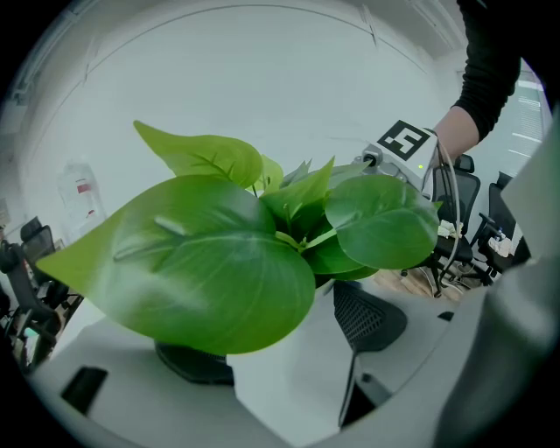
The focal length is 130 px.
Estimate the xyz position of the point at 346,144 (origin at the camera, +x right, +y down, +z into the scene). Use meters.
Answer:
(0.438, -0.526, 0.755)

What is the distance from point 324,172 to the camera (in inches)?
3.45

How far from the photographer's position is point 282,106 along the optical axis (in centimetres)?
60.0

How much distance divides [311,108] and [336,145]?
280mm

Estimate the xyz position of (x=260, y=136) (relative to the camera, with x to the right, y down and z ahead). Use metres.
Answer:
(-0.118, -0.493, 0.663)

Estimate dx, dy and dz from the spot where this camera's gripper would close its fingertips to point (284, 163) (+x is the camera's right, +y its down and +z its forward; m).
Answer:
(0.014, -0.417, 0.647)

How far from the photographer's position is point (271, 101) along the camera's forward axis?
1.895 feet

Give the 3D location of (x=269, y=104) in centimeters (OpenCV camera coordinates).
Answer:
(-6.7, -65.9, 58.5)

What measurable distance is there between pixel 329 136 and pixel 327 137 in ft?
0.06

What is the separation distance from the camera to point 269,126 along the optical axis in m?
0.65

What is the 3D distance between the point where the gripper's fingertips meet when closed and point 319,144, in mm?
859

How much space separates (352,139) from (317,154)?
0.28 metres

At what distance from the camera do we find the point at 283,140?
2.273 feet

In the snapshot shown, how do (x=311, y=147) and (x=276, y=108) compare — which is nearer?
(x=276, y=108)

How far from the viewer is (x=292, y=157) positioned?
2.451 feet

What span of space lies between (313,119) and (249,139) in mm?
398

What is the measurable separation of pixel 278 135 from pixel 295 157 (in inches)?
6.52

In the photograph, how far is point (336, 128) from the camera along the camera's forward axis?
69.6 centimetres

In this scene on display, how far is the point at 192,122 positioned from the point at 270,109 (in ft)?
1.46

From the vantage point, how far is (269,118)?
2.049 ft

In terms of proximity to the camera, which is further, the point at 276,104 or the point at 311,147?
the point at 311,147

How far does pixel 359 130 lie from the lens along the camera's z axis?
717 millimetres
